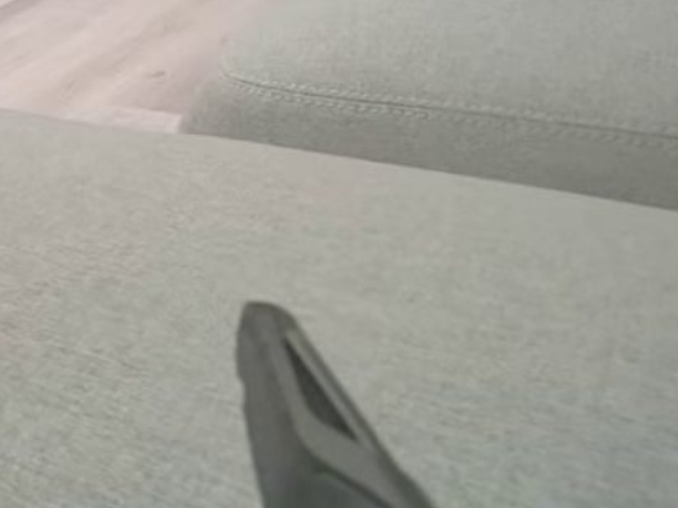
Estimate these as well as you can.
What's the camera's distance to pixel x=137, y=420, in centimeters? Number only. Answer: 19.7
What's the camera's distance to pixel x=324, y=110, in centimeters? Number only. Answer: 51.8
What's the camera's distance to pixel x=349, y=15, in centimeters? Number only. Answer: 56.8
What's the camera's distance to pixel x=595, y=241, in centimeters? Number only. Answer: 29.9
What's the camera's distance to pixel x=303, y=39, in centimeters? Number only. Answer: 55.3
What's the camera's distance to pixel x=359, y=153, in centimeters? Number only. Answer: 51.4
